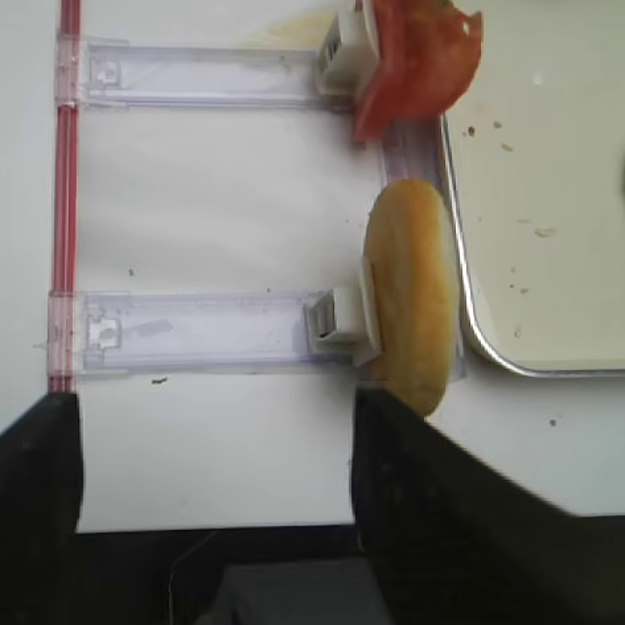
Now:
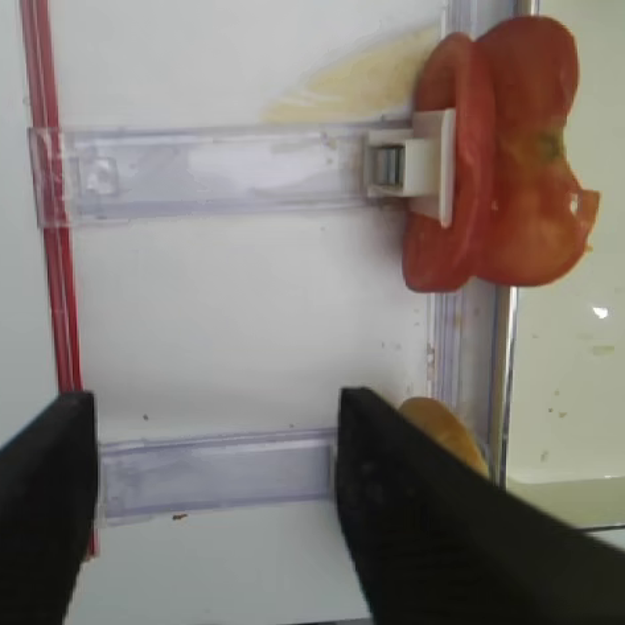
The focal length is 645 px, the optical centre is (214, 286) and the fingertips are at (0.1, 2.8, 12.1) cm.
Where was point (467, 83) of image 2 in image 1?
out of view
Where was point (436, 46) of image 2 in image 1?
out of view
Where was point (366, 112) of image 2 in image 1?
[313, 47]
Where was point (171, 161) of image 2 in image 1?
[164, 69]
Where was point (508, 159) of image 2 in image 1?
[416, 25]
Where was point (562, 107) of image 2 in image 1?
out of view
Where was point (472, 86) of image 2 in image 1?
out of view
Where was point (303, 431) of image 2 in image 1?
[281, 295]
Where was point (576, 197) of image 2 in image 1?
[466, 22]
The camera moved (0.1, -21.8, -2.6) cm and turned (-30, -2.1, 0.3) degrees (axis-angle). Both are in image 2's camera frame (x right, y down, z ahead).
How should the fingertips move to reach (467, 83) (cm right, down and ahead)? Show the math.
Same point in image 1: out of view, so can't triangulate
Depth by eye: about 21.9 cm
Right of the camera = (x - centre x) * depth / focal length = (467 - 214) * 21.9 / 645 = 8.6 cm
Down from the camera = (y - centre y) * depth / focal length = (83 - 286) * 21.9 / 645 = -6.9 cm
From the fingertips = (right, down, depth) - fingertips = (8.6, -6.9, 21.9) - (0.1, 2.8, 12.1) = (8.5, -9.7, 9.8) cm
If I closed now, would that point be between the fingertips? no
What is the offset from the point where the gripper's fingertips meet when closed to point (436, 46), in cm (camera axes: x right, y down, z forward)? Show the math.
Same point in image 1: out of view, so can't triangulate
Depth by eye: about 24.7 cm
Right of the camera = (x - centre x) * depth / focal length = (436 - 214) * 24.7 / 645 = 8.5 cm
Down from the camera = (y - centre y) * depth / focal length = (46 - 286) * 24.7 / 645 = -9.2 cm
From the fingertips = (right, down, depth) - fingertips = (8.5, -9.2, 24.7) - (0.1, 2.8, 12.1) = (8.4, -12.0, 12.6) cm
If I closed now, would that point be between the fingertips? no
